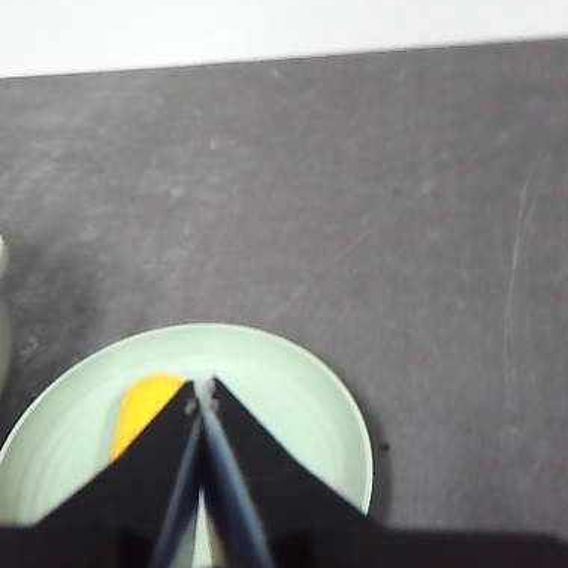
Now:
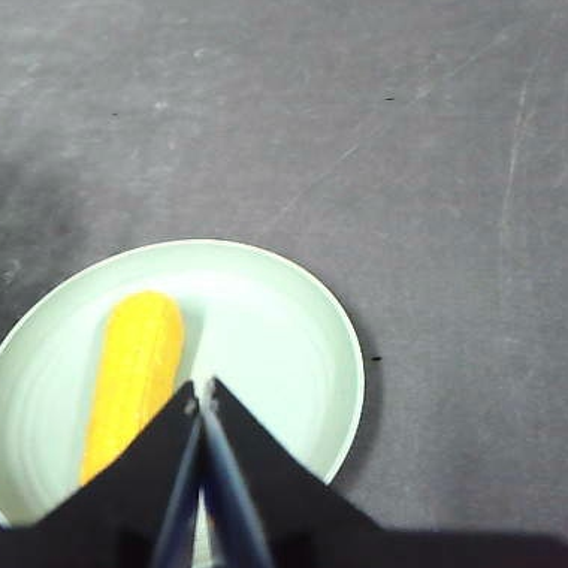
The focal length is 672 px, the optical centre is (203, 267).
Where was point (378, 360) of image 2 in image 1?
[387, 449]
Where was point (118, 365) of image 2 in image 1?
hidden
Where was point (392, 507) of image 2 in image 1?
out of view
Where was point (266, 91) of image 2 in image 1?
[278, 182]
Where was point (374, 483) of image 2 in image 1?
out of view
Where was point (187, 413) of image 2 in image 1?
on the gripper
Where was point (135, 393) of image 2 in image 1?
hidden
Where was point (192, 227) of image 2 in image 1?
[204, 311]
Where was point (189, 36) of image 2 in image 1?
[205, 128]
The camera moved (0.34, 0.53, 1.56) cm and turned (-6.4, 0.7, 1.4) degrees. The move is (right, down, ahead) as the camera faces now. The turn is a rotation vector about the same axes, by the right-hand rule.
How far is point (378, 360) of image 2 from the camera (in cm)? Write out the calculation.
In image 1: (387, 449)
Lens distortion: small
Without the rotation = (387, 449) rotated by (6.4, -0.7, -1.4) degrees = (377, 366)
Parallax in y = 366 - 360 = 6 px, too small to triangulate
Depth by eye ≈ 35.6 cm
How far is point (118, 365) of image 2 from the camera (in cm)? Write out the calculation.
In image 1: hidden, so can't triangulate
Depth by eye ≈ 33.4 cm
